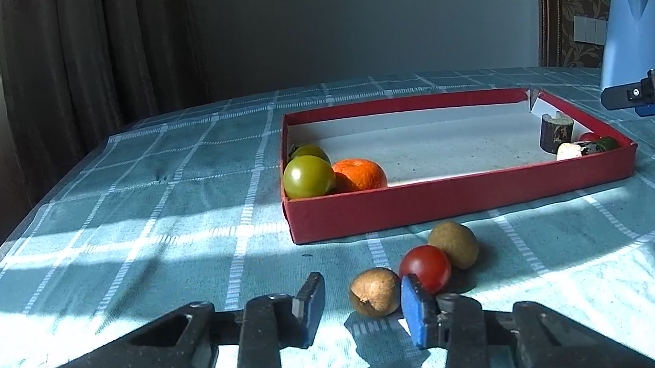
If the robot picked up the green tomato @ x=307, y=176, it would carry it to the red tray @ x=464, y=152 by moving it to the right in the frame.
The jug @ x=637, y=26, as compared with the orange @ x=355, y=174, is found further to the right in the image.
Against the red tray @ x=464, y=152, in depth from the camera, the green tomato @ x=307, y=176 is closer.
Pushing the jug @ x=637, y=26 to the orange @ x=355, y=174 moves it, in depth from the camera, closer
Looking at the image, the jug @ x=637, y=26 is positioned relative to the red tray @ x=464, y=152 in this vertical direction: up.
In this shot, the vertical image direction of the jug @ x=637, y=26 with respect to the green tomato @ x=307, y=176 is up.
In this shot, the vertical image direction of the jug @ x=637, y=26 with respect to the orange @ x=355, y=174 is up.
